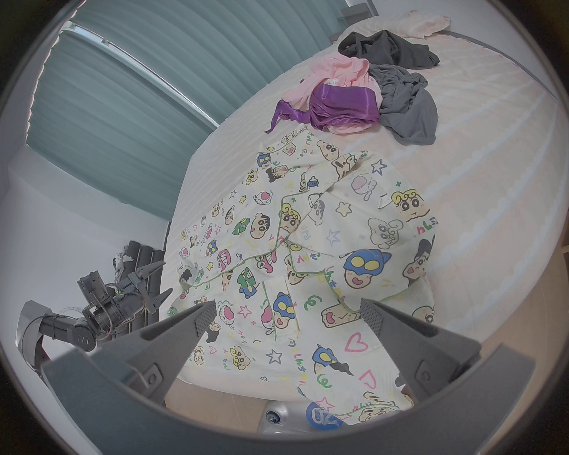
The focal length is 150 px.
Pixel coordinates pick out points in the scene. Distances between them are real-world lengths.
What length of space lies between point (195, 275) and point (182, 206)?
1.628 ft

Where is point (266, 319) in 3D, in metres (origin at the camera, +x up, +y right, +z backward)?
(-0.136, -0.026, -0.208)

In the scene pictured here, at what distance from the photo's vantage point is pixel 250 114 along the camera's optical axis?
26.43 inches

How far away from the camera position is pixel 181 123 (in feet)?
3.731

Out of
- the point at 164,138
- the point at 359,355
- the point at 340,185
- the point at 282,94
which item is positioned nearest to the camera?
the point at 359,355

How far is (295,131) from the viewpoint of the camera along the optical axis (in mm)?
355

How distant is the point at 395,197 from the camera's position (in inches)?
6.54

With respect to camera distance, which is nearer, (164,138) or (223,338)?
(223,338)

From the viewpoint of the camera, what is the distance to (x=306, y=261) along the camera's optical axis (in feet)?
0.658

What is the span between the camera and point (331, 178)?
0.229m

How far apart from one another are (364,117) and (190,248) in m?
0.563

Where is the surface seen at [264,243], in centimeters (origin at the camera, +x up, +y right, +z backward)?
(-2.7, -3.4, -26.4)

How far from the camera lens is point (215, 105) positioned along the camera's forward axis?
1.093m

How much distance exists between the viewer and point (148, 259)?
150.6cm

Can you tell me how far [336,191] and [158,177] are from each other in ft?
7.080

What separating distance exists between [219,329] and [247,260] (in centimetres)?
15.2

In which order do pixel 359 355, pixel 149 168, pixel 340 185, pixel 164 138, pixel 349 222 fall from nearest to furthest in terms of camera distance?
pixel 359 355
pixel 349 222
pixel 340 185
pixel 164 138
pixel 149 168

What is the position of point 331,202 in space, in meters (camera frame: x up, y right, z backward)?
(0.038, 0.070, -0.221)

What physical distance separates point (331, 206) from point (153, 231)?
240.8 cm

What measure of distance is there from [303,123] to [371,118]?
0.193 metres

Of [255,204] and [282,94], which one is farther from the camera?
[282,94]

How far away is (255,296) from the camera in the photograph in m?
0.238

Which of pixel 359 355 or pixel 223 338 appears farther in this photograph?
pixel 223 338
